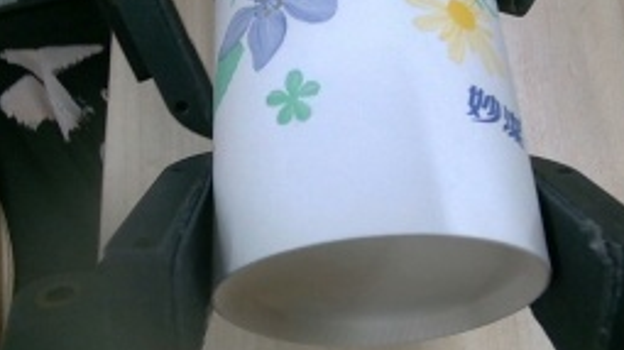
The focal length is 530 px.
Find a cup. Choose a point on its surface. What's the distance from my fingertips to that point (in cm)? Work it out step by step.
Where the fingertips would meet: pixel (359, 189), depth ≈ 11.2 cm
Cup: pixel (363, 111), depth ≈ 6.4 cm
Forward = object depth − fingertip depth = 6.4 − 11.2 = -4.8 cm
Right of the fingertips ≈ -0.3 cm
Down from the fingertips ≈ -1.2 cm
Total distance = √(forward² + right² + down²) = √((-4.8)² + (-0.3)² + (-1.2)²) = 5.0 cm
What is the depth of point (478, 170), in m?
0.065
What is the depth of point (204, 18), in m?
0.207
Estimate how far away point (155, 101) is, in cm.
20.0
